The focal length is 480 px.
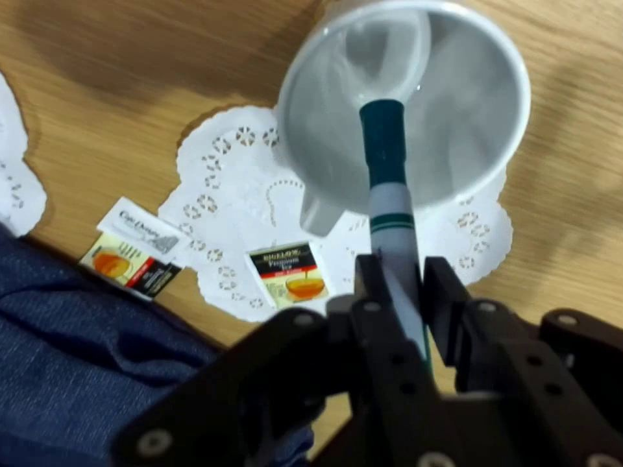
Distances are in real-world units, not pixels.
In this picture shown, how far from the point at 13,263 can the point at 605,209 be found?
406 millimetres

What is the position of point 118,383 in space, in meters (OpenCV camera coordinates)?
(-0.149, 0.115, 0.367)

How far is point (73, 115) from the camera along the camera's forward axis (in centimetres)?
28.2

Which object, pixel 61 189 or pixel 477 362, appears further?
pixel 61 189

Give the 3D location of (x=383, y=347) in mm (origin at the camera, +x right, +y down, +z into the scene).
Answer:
(15, 24, 102)

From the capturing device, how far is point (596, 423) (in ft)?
0.253

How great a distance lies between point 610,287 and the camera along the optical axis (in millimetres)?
374

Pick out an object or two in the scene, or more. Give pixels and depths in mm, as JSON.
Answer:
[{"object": "cup", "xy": [473, 129], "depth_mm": 194}, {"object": "marker", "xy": [393, 224], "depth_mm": 173}]

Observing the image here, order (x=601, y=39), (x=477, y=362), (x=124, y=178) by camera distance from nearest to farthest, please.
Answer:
1. (x=477, y=362)
2. (x=601, y=39)
3. (x=124, y=178)

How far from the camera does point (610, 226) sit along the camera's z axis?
33.1 centimetres

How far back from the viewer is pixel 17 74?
0.266 meters

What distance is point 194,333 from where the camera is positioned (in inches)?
16.47

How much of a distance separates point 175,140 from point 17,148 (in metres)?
0.098

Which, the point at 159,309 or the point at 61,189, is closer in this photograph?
the point at 61,189

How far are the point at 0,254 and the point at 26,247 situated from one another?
17mm

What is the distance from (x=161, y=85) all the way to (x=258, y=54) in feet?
0.192

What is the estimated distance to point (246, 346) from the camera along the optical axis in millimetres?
110

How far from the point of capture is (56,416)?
358 mm
